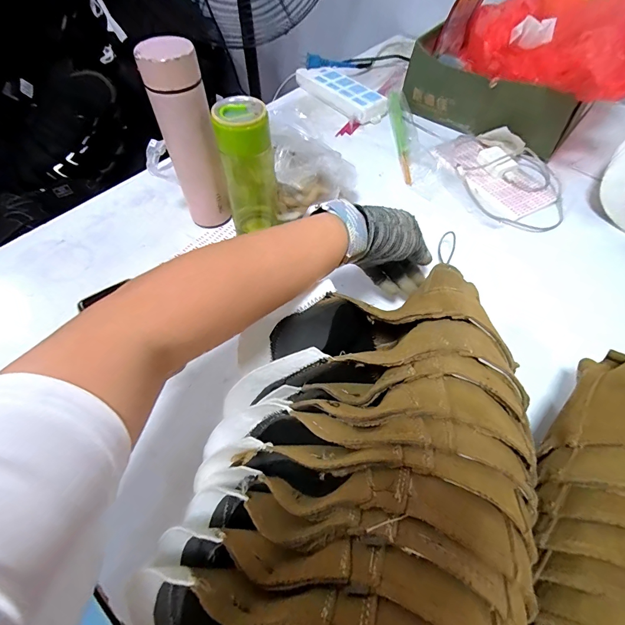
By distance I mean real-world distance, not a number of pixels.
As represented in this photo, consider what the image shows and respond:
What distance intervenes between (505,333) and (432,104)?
50.2cm

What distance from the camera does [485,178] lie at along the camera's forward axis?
24.53 inches

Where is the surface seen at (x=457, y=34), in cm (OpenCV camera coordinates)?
(31.8, -60.9, 77.0)

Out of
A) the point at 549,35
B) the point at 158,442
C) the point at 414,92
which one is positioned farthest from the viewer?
the point at 414,92

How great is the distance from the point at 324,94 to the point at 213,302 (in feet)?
2.394

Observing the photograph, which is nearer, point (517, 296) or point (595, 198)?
point (517, 296)

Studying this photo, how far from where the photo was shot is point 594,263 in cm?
52.8

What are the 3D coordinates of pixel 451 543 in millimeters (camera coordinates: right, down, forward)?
(72, 119, 182)

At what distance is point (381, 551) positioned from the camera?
177mm

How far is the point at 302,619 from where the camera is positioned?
164mm

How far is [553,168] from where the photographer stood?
2.119 feet

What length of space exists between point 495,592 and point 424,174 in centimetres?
61.2

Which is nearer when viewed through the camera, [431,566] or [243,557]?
[431,566]

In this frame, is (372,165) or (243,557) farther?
(372,165)

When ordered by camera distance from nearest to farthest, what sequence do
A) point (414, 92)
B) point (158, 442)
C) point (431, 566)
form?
point (431, 566)
point (158, 442)
point (414, 92)

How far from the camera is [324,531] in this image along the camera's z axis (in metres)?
0.196

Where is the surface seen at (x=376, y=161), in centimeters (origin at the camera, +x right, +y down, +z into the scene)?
(12.0, -28.4, 66.0)

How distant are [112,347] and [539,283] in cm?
54.1

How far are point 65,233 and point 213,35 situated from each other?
1.048 m

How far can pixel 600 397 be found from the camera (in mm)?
294

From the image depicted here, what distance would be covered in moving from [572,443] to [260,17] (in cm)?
128.7

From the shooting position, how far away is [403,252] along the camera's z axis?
1.202 ft

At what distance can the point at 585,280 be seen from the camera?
51.0 centimetres
